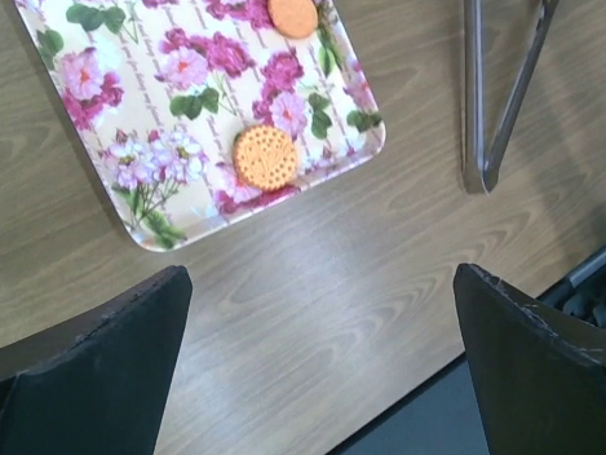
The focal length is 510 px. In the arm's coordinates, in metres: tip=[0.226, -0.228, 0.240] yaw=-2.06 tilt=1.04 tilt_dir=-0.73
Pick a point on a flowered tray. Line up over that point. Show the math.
Flowered tray: at (162, 51)
Where the gripper would land: (202, 275)
Offset right in the picture: about -0.033 m
Offset up in the picture: about 0.158 m
Picture right, in the arm's axes = (cos(yaw), sin(yaw)) = (cos(-2.06), sin(-2.06)) = (-0.470, -0.883)
Picture up, in the arm's axes = (-sin(yaw), cos(yaw)) = (0.883, -0.470)
Move = offset right * picture right + offset up * picture up = -0.033 * (-0.470, -0.883) + 0.158 * (0.883, -0.470) = (0.155, -0.045) m
New position = tip + move = (0.226, -0.228) + (0.155, -0.045) = (0.381, -0.273) m
Length of the move = sqrt(0.155^2 + (-0.045)^2) = 0.161 m
Lined up already (within 0.02 m)? 0.161 >= 0.02, so no
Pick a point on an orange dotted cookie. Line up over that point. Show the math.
Orange dotted cookie: at (265, 158)
Where the gripper would land: (202, 275)
Offset right in the picture: about 0.042 m
Offset up in the picture: about 0.085 m
Picture right, in the arm's axes = (cos(yaw), sin(yaw)) = (cos(-2.06), sin(-2.06)) = (-0.470, -0.883)
Picture up, in the arm's axes = (-sin(yaw), cos(yaw)) = (0.883, -0.470)
Move = offset right * picture right + offset up * picture up = 0.042 * (-0.470, -0.883) + 0.085 * (0.883, -0.470) = (0.055, -0.077) m
New position = tip + move = (0.226, -0.228) + (0.055, -0.077) = (0.281, -0.305) m
Length of the move = sqrt(0.055^2 + (-0.077)^2) = 0.095 m
Lined up already (within 0.02 m)? 0.095 >= 0.02, so no
